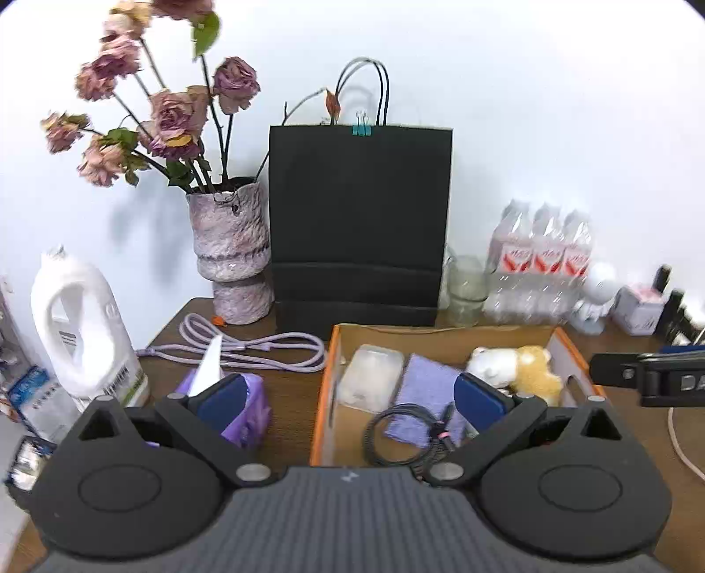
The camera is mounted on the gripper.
> How far apart are the black paper bag at pixel (359,221) and the orange-edged cardboard box at pixel (333,355) in real space, point to point, in cm? No need to be exact.
about 19 cm
> Where along the depth axis is the surface at (489,139), counting from the camera, in cm? No need to be exact.
about 46 cm
> Looking at this photo, is the orange-edged cardboard box at pixel (333,355) or the surface at (460,259) farther from where the picture was taken?
the surface at (460,259)
> Given the black paper bag at pixel (359,221) and the white detergent bottle at pixel (79,331), return the one closer to the camera.
the white detergent bottle
> What's the difference between how far the surface at (390,265) is and how far the surface at (313,417) is from the camera, in cm? No need to be exact.
about 8 cm
